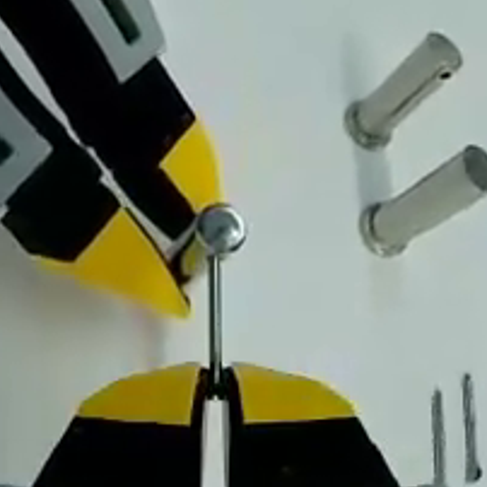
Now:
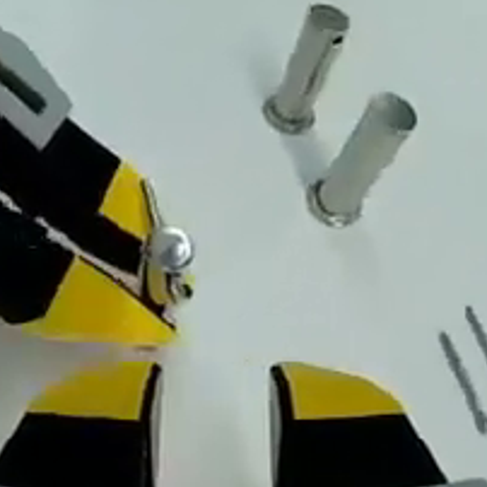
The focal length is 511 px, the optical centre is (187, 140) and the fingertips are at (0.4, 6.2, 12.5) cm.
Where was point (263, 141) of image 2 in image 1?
[336, 145]
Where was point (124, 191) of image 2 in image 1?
[192, 154]
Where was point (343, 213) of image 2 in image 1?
[390, 244]
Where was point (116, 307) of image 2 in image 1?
[145, 268]
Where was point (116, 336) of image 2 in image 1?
[136, 296]
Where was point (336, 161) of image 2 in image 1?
[405, 193]
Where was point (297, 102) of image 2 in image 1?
[381, 118]
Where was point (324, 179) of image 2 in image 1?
[382, 205]
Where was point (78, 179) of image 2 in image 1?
[148, 125]
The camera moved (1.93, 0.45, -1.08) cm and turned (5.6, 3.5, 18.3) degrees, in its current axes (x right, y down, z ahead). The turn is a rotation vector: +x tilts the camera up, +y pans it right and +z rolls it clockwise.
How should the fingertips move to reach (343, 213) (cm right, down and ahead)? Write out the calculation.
Same point in image 1: (390, 244)
Lens distortion: too large to triangulate
Depth ≈ 21.3 cm
Right of the camera ≈ 6.8 cm
Down from the camera ≈ 3.2 cm
Offset = (right, down, depth) - fingertips = (6.8, 3.2, 21.3) - (0.4, 6.2, 12.5) = (6.4, -3.0, 8.8) cm
Is that point where the fingertips would close? no
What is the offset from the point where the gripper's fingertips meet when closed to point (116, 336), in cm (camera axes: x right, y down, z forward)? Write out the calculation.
Same point in image 1: (136, 296)
Lens distortion: too large to triangulate
Depth ≈ 13.3 cm
Right of the camera ≈ -1.9 cm
Down from the camera ≈ 5.4 cm
Offset = (right, down, depth) - fingertips = (-1.9, 5.4, 13.3) - (0.4, 6.2, 12.5) = (-2.3, -0.8, 0.8) cm
Is that point where the fingertips would close? maybe
